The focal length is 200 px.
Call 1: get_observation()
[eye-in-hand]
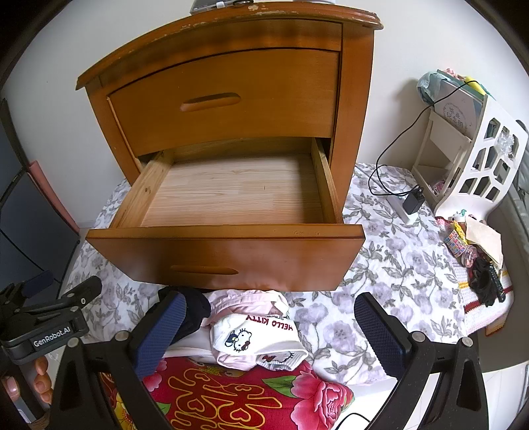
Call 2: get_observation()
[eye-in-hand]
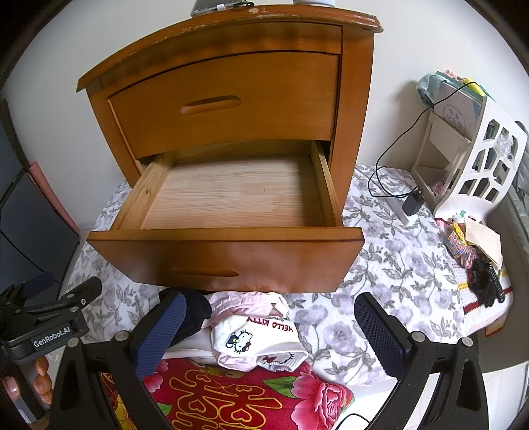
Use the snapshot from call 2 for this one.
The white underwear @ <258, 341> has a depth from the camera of 264mm.
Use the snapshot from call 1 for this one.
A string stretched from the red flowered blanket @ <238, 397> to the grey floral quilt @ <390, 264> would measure 446mm.
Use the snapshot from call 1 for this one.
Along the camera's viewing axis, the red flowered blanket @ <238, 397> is 177mm out.
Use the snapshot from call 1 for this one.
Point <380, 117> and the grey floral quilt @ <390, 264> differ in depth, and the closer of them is the grey floral quilt @ <390, 264>.
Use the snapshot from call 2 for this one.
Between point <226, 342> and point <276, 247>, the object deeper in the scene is point <226, 342>.
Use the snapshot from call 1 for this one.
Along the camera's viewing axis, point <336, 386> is 233mm out.
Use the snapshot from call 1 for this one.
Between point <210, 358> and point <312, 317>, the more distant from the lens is point <312, 317>.
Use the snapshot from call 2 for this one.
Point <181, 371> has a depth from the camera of 206mm.
